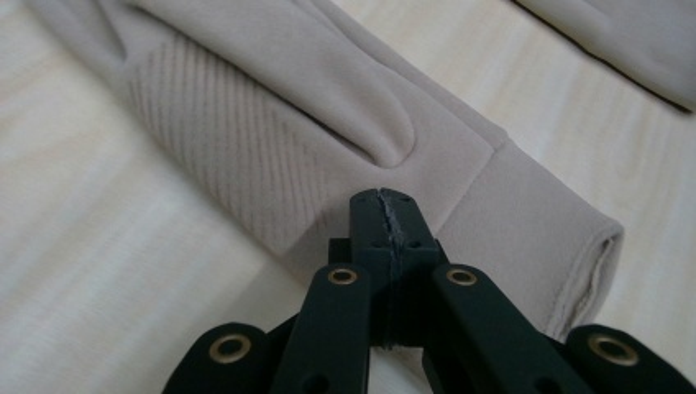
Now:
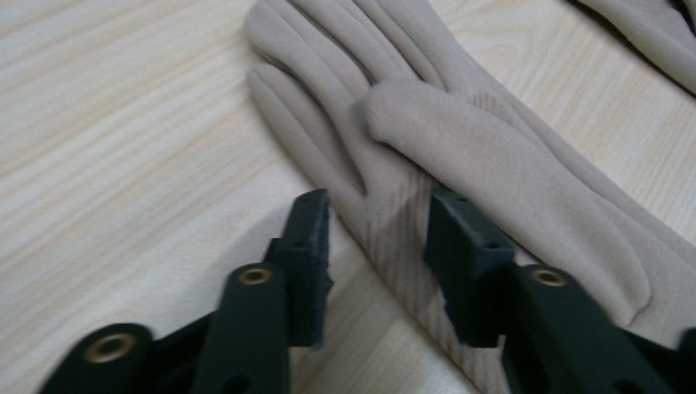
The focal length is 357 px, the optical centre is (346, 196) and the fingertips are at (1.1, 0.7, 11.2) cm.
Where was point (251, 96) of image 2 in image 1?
[27, 2]
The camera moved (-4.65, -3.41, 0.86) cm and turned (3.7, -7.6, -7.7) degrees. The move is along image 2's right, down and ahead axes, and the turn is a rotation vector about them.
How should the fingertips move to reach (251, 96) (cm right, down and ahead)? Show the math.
In image 1: (27, 2)
Lens distortion: small
Without the rotation = (27, 2) rotated by (-3.7, 7.6, 7.7) degrees = (135, 15)
Parallax in x = 135 − 251 = -116 px
Pixels from centre = 135 − 346 = -211 px
Depth = (focal length × move right − pixels from centre × move ahead) / parallax = (357 × (-4.65) − (-211) × 0.86) / (-116) = (-1660.05 − (-181.46)) / (-116) = -1478.59 / (-116) = 12.7 cm
Right of the camera = (x − centre x) × depth / focal length = (251 − 346) × 12.7 / 357 = -3.4 cm
Down from the camera = (y − centre y) × depth / focal length = (96 − 196) × 12.7 / 357 = -3.6 cm
Offset = (right, down, depth) − fingertips = (-3.4, -3.6, 12.7) − (1.1, 0.7, 11.2) = (-4.5, -4.3, 1.5) cm
Is that point where the fingertips would close? no
